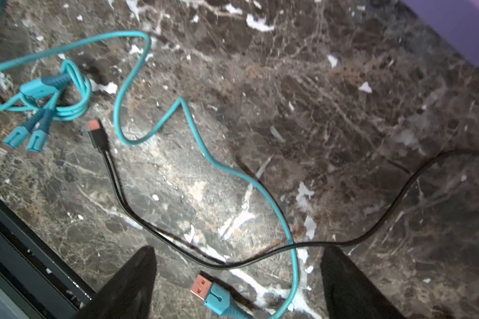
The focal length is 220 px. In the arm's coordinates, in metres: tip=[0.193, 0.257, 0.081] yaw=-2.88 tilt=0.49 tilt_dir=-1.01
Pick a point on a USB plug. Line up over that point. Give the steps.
USB plug: pixel (214, 296)
Going straight down, the gripper lands at: (252, 201)
Error right in the image ≈ -0.027 m
Error up in the image ≈ -0.066 m
Image right, in the arm's axes = (cos(yaw), sin(yaw)) = (cos(-2.88), sin(-2.88)) = (-0.966, -0.259)
Image up, in the arm's axes = (-sin(yaw), cos(yaw)) = (0.259, -0.966)
Move = error right × image right + error up × image up = -0.027 × (-0.966, -0.259) + (-0.066) × (0.259, -0.966) = (0.009, 0.071) m
New position = tip + move = (0.193, 0.257) + (0.009, 0.071) = (0.202, 0.328) m
Length of the move = √(0.009² + 0.071²) = 0.072 m
Lined up before the move (within 0.02 m)? 0.072 ≥ 0.02, so no
